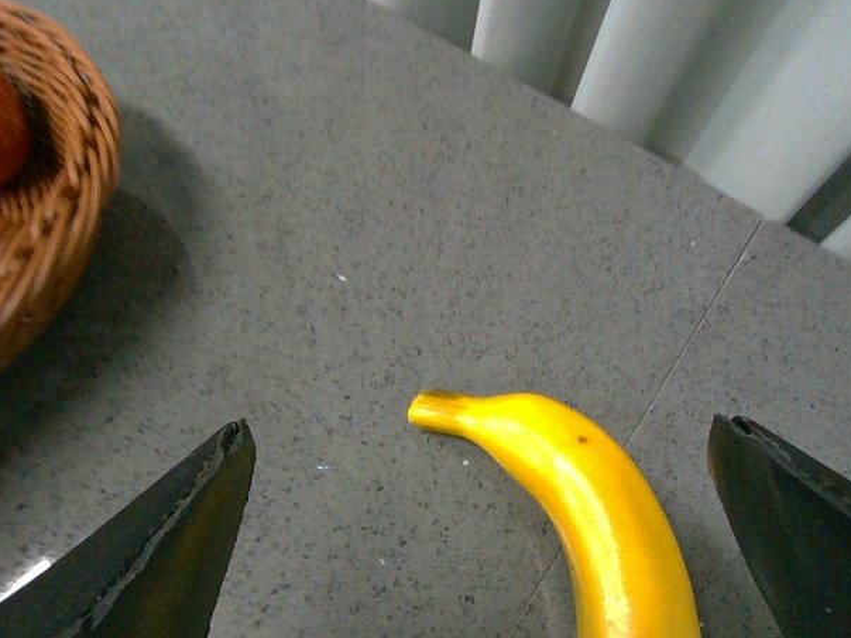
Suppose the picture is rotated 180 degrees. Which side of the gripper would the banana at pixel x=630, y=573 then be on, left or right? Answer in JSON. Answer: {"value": "left"}
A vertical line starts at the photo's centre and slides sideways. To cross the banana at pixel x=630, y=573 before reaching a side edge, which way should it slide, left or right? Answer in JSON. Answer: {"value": "right"}
